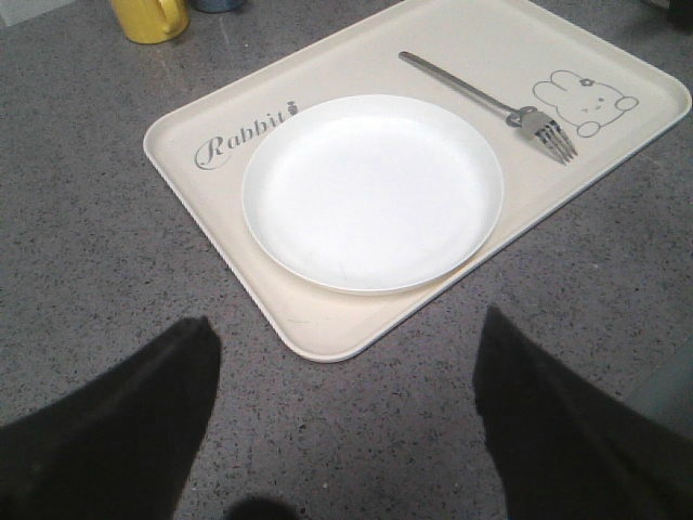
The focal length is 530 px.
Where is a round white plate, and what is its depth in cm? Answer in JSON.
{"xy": [374, 192], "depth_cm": 39.1}
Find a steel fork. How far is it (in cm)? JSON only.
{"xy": [531, 119], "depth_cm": 42.5}
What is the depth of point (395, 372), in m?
0.313
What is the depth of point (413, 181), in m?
0.395
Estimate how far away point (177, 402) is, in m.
0.095
